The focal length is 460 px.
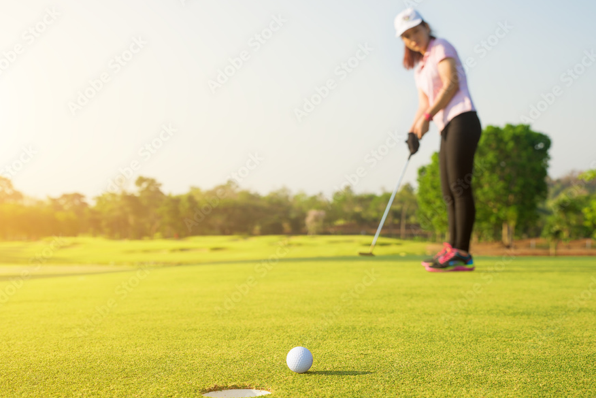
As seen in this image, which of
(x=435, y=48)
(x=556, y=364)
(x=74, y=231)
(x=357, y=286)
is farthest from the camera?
(x=74, y=231)

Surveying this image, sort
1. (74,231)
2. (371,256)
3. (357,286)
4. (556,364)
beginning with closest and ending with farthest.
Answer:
1. (556,364)
2. (357,286)
3. (371,256)
4. (74,231)

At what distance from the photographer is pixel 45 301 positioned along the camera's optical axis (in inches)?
210

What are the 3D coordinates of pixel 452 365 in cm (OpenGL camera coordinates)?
(74, -80, -224)

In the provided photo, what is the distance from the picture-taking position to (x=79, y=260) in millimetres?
27670

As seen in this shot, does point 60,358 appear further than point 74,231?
No

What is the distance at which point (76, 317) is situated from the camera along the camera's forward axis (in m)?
3.93

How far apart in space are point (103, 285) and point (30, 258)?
2420 cm

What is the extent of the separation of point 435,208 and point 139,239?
2775 cm

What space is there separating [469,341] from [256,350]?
4.07 feet

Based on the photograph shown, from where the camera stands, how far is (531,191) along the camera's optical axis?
32.4 meters

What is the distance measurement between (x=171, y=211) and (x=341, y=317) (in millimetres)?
43345

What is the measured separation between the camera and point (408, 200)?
5181 cm

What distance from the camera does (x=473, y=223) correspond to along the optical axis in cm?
466

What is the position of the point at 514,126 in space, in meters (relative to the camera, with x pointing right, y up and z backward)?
(15.93, 5.31, -34.01)

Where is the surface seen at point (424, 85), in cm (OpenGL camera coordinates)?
(132, 119, -481)

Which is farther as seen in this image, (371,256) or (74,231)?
(74,231)

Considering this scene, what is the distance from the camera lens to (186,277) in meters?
8.39

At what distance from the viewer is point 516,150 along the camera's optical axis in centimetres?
3347

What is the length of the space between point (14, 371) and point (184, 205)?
43993mm

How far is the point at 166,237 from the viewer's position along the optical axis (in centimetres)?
4616

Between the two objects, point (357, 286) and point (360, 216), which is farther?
point (360, 216)

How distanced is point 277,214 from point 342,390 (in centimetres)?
4532
